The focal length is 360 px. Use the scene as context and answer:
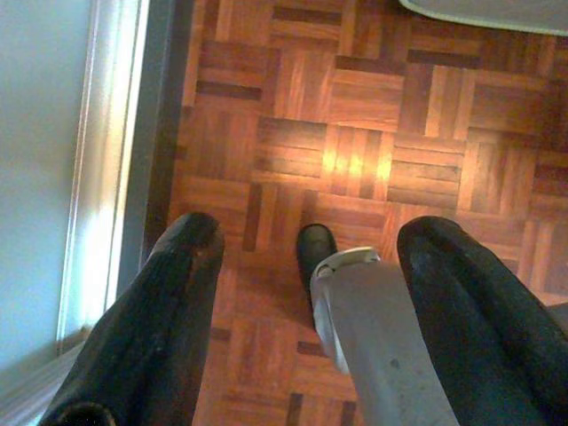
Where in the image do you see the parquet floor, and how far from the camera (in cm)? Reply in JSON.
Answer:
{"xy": [355, 106], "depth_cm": 63.6}

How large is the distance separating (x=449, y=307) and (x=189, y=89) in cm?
65.4

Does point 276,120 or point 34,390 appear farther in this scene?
point 276,120

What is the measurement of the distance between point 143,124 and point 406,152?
44.6 cm

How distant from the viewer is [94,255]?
56.0 centimetres

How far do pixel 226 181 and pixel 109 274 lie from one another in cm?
24.4

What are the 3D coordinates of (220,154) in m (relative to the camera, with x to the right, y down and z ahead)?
(-0.119, -0.104, 0.647)

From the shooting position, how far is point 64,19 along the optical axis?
471mm

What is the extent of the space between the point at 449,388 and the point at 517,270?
0.683 meters

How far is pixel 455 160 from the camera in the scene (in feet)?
2.080

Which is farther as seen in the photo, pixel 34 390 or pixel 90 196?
pixel 90 196

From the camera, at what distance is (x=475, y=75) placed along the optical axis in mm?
623

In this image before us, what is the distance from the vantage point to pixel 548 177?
0.627 m

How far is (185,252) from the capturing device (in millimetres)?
77

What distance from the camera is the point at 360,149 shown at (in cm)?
63.9

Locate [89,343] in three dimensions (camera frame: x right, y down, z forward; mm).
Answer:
(-34, 22, 61)

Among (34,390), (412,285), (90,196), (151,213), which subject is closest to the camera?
(412,285)

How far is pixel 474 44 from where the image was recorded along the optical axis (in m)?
0.621
